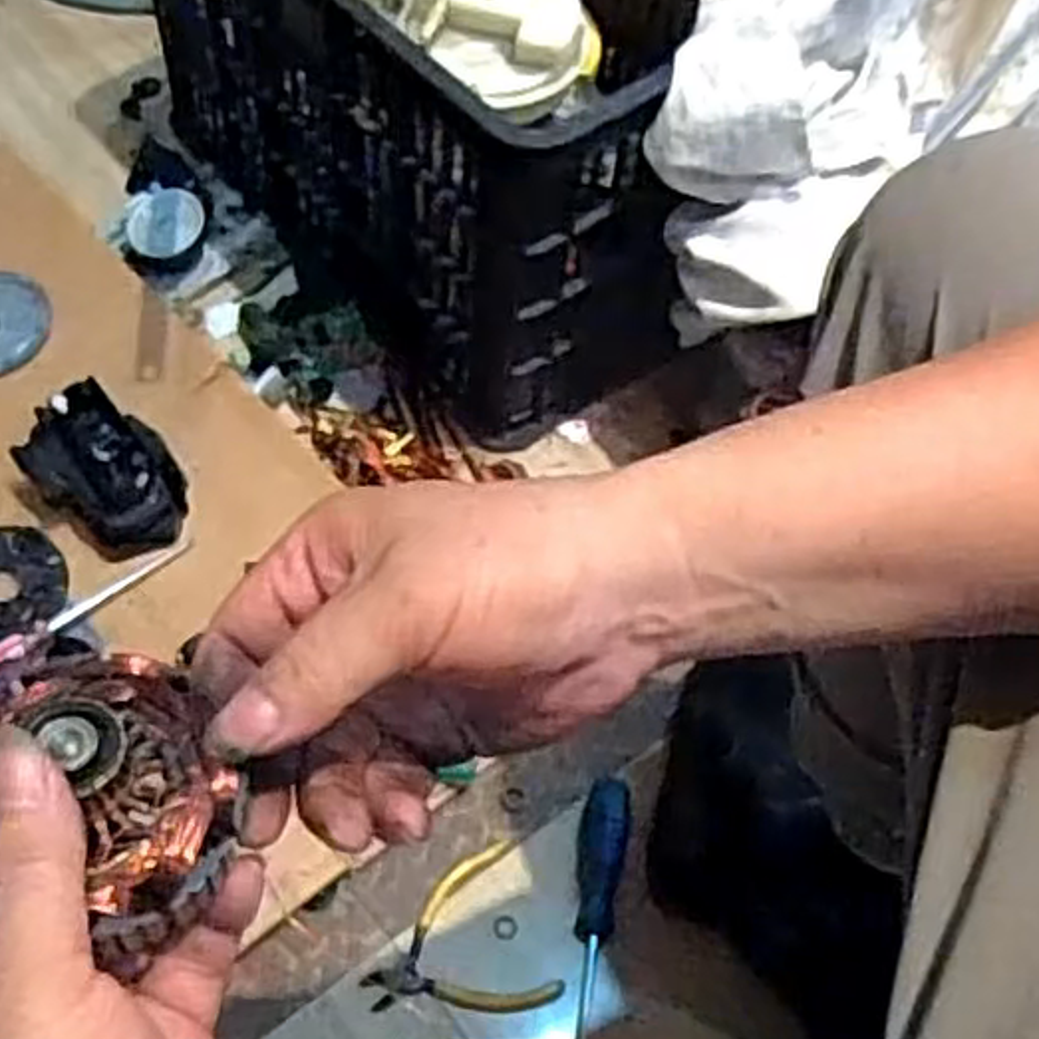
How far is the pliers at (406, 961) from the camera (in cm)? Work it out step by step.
Edges: (359, 983), (564, 983)
Actual size across the view ≈ 12.5 cm
Size in the image = 564 - 359 = 205 px
Focal length ≈ 1240 px
Depth = focal length · actual size / size in the image = 1240 · 12.5 / 205 = 75.6 cm
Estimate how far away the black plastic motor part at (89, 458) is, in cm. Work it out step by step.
Edges: (34, 412), (180, 537)
Actual size across the view ≈ 13.6 cm
Size in the image = √((180 - 34)² + (537 - 412)²) = 192 px
Depth = focal length · actual size / size in the image = 1240 · 13.6 / 192 = 87.8 cm
